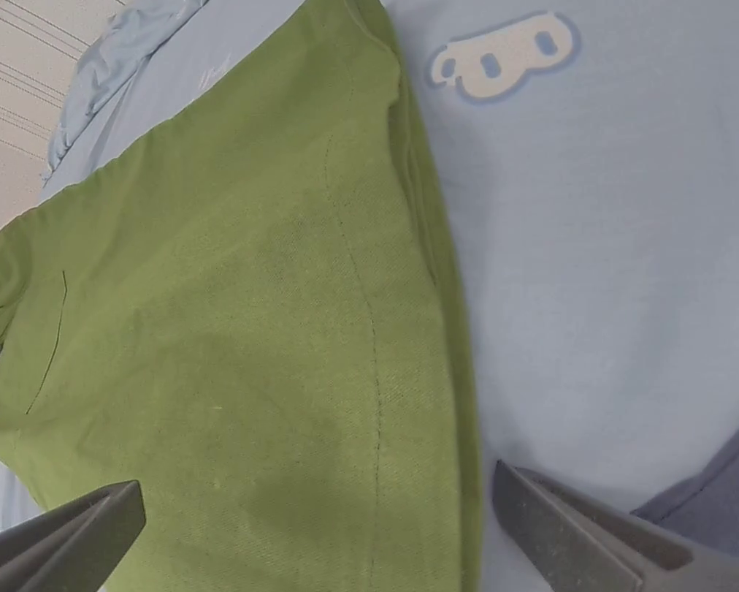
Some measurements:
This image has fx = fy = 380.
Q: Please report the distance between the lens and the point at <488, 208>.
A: It's about 10.2 centimetres away.
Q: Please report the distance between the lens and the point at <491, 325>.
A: It's about 9.3 centimetres away.
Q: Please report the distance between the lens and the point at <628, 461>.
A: It's about 6.8 centimetres away.
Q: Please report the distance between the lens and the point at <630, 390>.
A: It's about 7.2 centimetres away.
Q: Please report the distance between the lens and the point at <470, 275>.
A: It's about 10.0 centimetres away.
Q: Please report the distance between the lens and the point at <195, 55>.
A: It's about 30.1 centimetres away.
